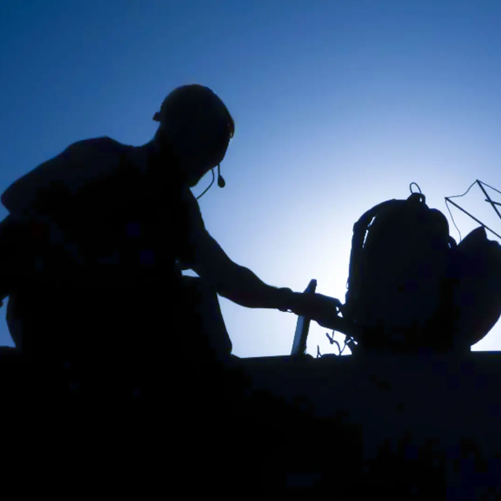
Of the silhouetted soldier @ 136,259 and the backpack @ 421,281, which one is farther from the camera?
the backpack
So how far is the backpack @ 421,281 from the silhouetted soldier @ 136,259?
roughly 79.4 centimetres
